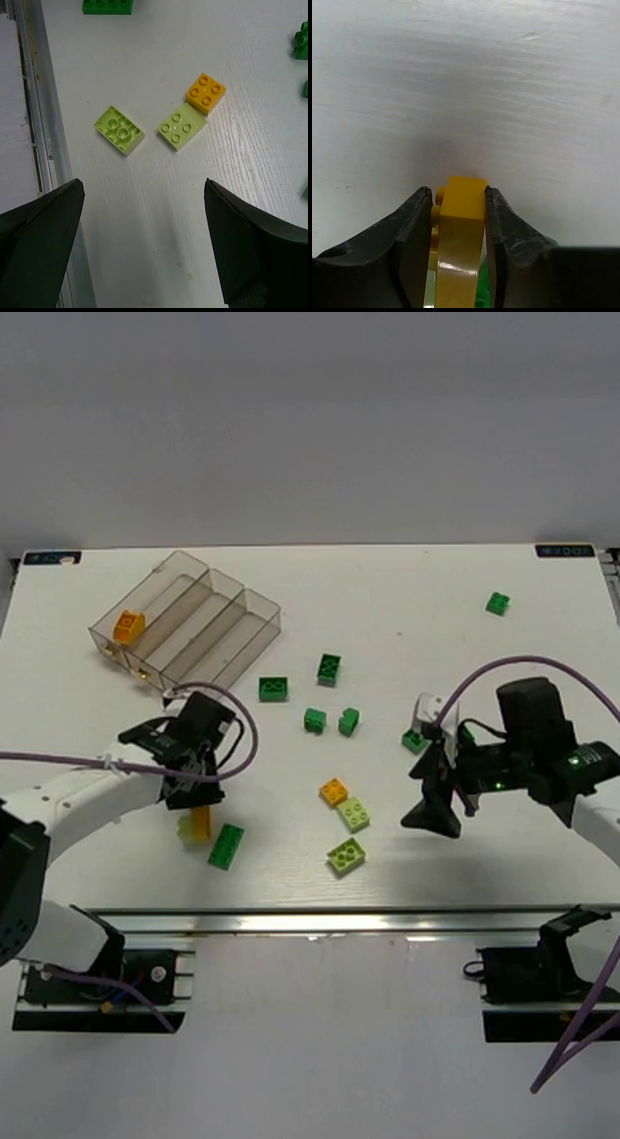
<question>In this image, is the yellow brick at (460, 236) over 70 mm away from the camera?</question>
<answer>yes</answer>
<question>Estimate depth: pixel (494, 6). Give it in millimeters. No need to be exact.</question>
<answer>140 mm</answer>
<question>Say the depth of pixel (483, 95). Give it in millimeters. No need to be exact.</question>
<answer>156 mm</answer>
<question>Camera-wise, pixel (472, 287) or pixel (394, 202), which is closer?</question>
<answer>pixel (472, 287)</answer>
<question>please estimate depth for pixel (386, 85)
Give it in millimeters. No need to be exact.</question>
<answer>154 mm</answer>
